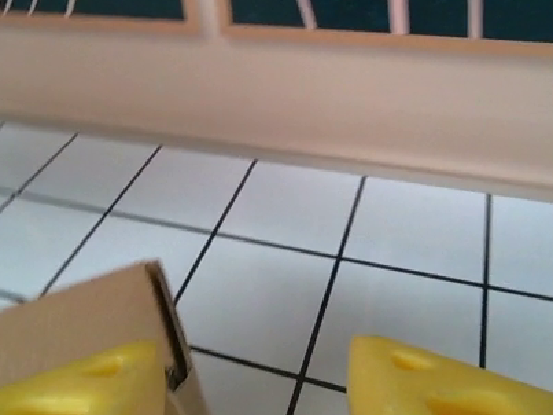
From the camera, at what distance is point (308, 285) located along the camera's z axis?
0.386 m

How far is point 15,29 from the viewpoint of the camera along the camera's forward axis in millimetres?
540

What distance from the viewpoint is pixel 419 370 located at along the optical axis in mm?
79

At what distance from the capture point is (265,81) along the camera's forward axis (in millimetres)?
487

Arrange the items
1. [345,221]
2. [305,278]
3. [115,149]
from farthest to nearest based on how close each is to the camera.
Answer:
[115,149]
[345,221]
[305,278]

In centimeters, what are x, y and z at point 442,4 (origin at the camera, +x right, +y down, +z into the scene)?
(12.3, -15.0, 39.8)

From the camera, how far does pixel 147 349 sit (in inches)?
3.35

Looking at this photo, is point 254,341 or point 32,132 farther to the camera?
point 32,132

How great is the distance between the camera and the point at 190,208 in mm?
454

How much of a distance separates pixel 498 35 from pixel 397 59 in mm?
76

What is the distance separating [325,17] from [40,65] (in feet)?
1.058

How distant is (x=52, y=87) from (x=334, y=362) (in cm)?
42.9

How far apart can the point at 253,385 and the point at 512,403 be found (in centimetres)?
27.6

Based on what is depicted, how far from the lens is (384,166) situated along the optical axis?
1.585ft

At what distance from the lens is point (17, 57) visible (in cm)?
56.3

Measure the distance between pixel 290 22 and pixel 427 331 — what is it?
26.2cm

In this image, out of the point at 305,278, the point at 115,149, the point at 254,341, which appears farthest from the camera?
the point at 115,149

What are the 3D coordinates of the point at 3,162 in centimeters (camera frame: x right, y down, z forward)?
(-27.3, -4.4, 52.3)

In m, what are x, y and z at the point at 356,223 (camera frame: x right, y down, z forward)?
(0.061, 0.012, 0.429)

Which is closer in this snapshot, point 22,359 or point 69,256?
point 22,359

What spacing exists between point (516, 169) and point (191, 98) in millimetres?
301

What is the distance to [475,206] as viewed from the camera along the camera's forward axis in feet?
1.422
